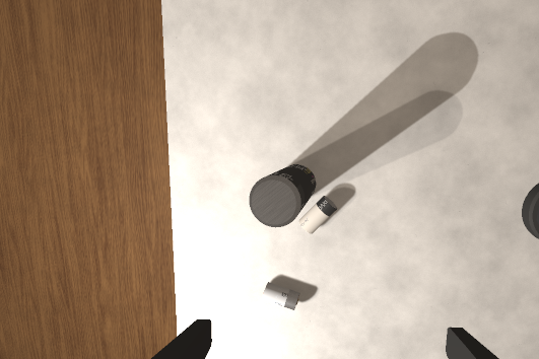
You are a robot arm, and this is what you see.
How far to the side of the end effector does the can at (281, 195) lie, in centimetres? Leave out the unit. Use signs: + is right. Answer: -4.3
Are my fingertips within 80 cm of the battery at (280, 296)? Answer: yep
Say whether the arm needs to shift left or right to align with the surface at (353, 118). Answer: right
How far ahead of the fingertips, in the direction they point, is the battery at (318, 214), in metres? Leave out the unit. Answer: 0.300
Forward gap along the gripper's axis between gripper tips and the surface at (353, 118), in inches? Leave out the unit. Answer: 12.4
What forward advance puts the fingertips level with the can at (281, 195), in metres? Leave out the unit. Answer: 0.192
